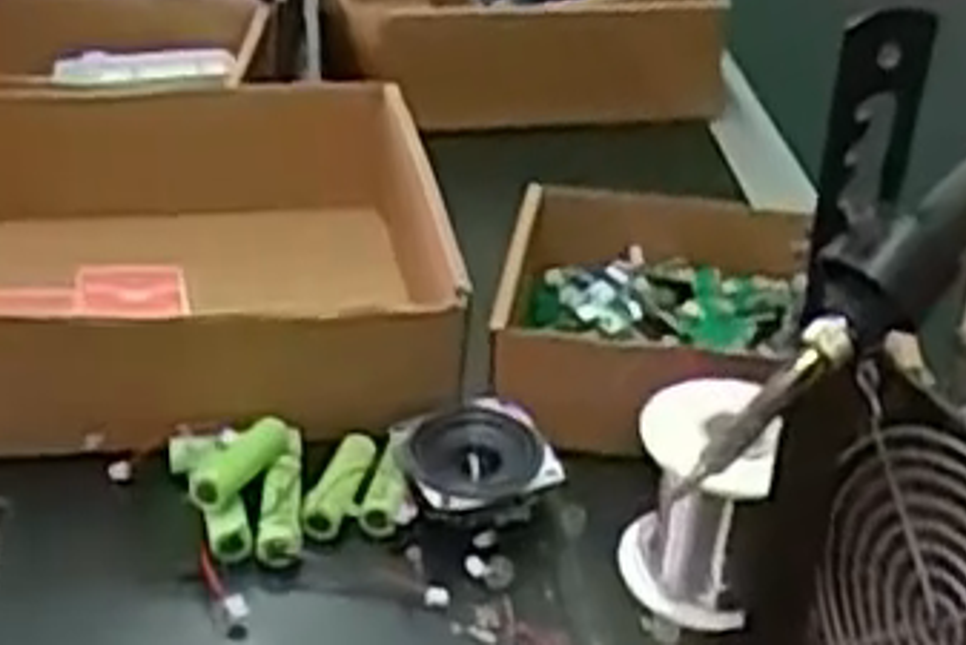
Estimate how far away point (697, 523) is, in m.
0.572
